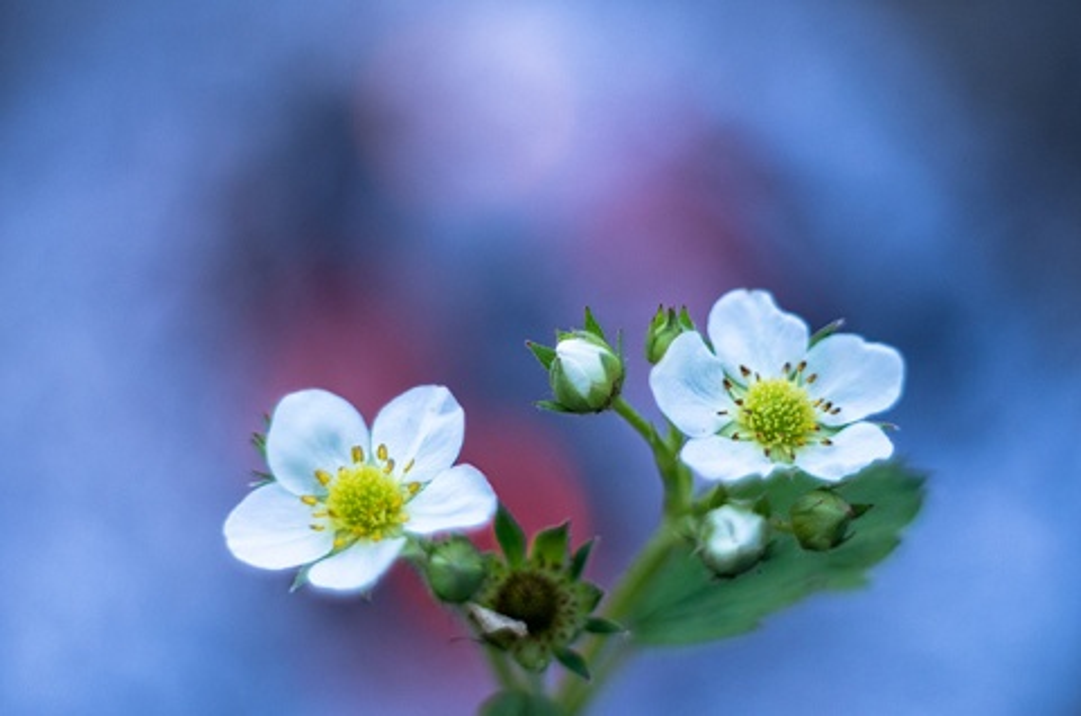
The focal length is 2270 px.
Q: is the white flower at (356, 487) over 0.031 m wide
Write 1 for yes and 0 for no.
A: 0
Q: If I drew a straight line from the white flower at (356, 487) to the green leaf at (784, 566), how long would it be? Answer in a sentence.
A: Taking depth into account, the white flower at (356, 487) and the green leaf at (784, 566) are 0.034 m apart.
